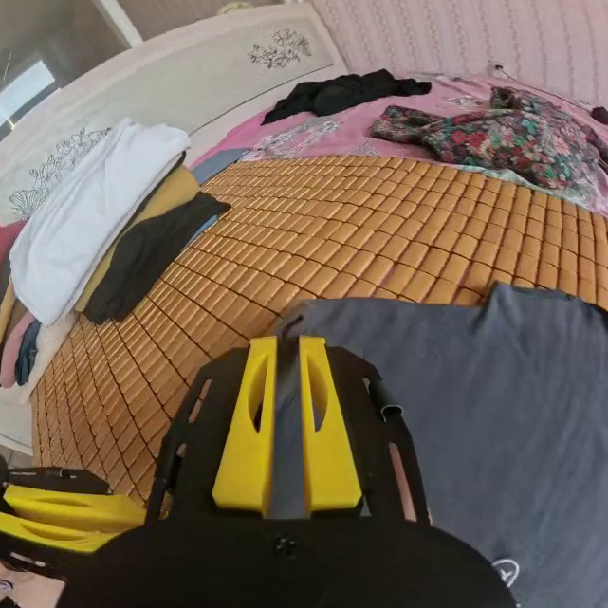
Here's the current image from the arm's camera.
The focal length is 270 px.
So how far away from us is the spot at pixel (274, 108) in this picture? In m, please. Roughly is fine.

0.88 m

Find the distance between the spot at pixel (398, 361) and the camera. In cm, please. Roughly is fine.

19 cm

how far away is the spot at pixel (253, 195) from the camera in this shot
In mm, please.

471 mm

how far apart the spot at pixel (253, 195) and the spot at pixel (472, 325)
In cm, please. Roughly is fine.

42 cm

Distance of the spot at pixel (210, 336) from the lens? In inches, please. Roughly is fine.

11 in

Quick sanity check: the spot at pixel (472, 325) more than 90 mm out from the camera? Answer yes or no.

Yes

